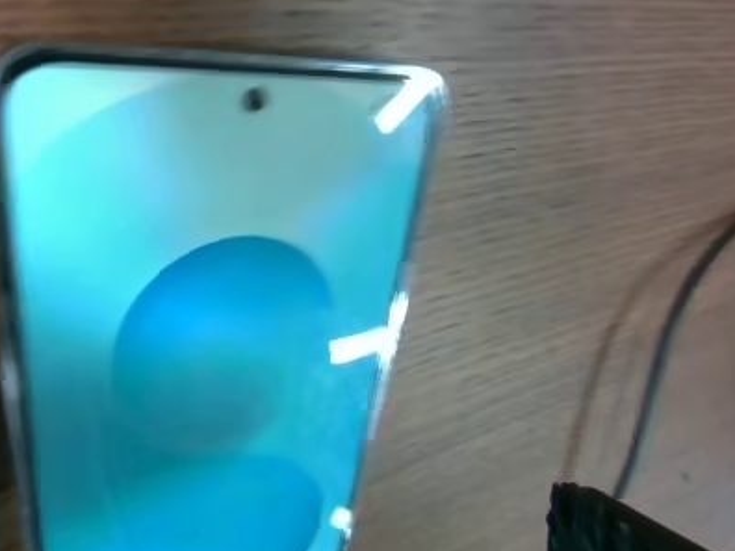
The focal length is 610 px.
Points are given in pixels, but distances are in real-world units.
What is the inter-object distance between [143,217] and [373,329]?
0.184ft

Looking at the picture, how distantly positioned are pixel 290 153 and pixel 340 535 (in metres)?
0.10

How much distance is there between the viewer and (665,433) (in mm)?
263

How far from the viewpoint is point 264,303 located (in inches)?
4.01

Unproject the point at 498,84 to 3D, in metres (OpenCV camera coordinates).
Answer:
(0.025, -0.037, 0.123)

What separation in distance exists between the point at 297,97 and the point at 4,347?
58 mm

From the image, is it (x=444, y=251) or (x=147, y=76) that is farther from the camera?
(x=444, y=251)

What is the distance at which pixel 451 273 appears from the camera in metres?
0.14

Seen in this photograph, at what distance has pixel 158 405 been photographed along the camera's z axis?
0.10 meters

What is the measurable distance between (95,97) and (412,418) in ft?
0.36

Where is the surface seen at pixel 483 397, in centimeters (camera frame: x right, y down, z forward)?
(3.1, 3.4, 16.9)

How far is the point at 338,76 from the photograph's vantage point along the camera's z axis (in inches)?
3.80

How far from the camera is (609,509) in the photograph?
0.09 m

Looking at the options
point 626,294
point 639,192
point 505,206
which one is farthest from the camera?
point 626,294

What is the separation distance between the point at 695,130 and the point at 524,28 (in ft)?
0.26

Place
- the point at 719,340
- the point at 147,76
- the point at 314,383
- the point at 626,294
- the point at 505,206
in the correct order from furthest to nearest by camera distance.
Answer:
the point at 719,340 → the point at 626,294 → the point at 505,206 → the point at 314,383 → the point at 147,76

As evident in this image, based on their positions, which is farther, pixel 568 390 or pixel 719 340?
pixel 719 340

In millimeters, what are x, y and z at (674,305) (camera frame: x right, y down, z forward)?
(100, 10, 214)

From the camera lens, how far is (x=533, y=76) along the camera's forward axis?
0.420 ft

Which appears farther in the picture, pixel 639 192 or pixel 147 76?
pixel 639 192

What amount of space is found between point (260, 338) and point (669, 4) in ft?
0.38

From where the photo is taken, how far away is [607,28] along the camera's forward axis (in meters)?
0.14

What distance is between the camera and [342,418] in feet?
0.42
